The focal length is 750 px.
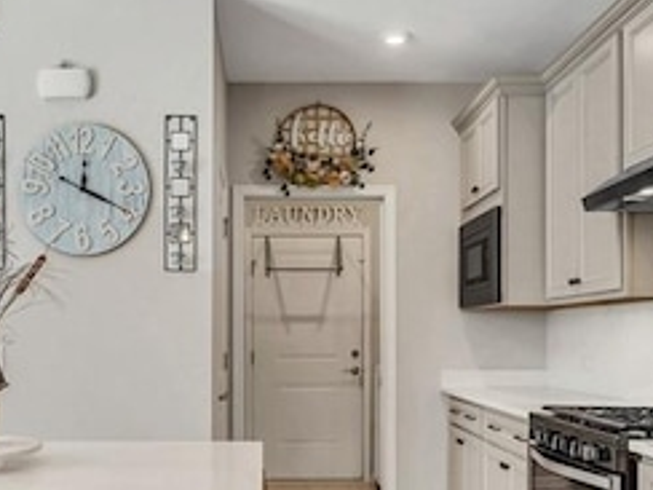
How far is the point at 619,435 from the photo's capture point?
2.29 metres

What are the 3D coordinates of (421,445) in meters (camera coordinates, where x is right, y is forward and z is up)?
(0.56, 4.49, -1.23)

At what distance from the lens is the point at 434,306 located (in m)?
4.60

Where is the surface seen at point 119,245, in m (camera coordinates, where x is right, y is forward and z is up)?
(-0.92, 3.24, -0.01)

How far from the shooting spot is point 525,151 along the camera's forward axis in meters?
3.94

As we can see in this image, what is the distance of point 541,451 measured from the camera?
9.10ft

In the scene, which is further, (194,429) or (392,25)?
(392,25)

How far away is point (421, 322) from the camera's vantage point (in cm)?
458

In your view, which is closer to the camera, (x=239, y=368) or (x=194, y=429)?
(x=194, y=429)

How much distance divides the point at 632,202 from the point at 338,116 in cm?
211

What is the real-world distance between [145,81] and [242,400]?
223 centimetres

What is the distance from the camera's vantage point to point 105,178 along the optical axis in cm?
327

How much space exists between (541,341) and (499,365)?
293 millimetres

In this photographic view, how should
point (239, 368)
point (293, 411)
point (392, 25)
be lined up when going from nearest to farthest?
1. point (392, 25)
2. point (239, 368)
3. point (293, 411)

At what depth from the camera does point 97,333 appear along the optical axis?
10.5ft

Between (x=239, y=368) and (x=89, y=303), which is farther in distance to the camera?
(x=239, y=368)

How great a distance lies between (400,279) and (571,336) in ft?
3.35

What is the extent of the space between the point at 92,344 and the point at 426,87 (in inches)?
104

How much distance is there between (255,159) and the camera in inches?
181

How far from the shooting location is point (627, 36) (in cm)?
312

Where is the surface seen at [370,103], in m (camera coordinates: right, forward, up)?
(0.24, 4.70, 0.83)

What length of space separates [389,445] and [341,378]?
6.30ft

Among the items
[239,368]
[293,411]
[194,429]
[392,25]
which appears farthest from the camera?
[293,411]
